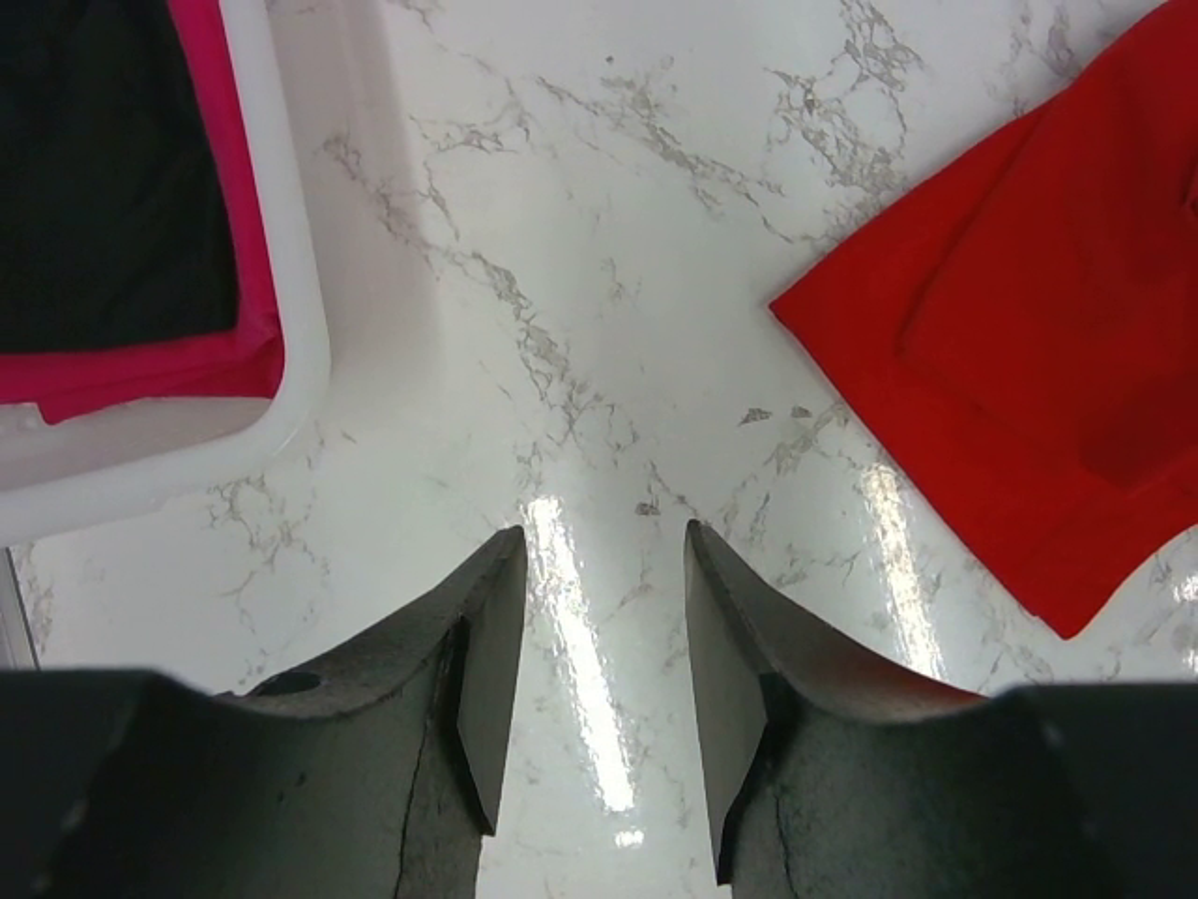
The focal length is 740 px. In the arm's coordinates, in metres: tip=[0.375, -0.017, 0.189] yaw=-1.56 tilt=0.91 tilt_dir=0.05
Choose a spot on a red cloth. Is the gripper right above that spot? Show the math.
Red cloth: at (1034, 497)
Going straight down, the gripper lands at: (628, 506)
Error right in the image ≈ 0.174 m
Error up in the image ≈ 0.002 m
Image right, in the arm's axes = (cos(yaw), sin(yaw)) = (cos(-1.56), sin(-1.56)) = (0.011, -1.000)
Image up, in the arm's axes = (-sin(yaw), cos(yaw)) = (1.000, 0.011)
Move = error right · image right + error up · image up = 0.174 · (0.011, -1.000) + 0.002 · (1.000, 0.011) = (0.004, -0.174) m
New position = tip + move = (0.375, -0.017) + (0.004, -0.174) = (0.379, -0.191) m
Length of the move = √(0.004² + (-0.174)²) = 0.174 m
Lined up (within 0.02 m)? 0.174 ≥ 0.02, so no
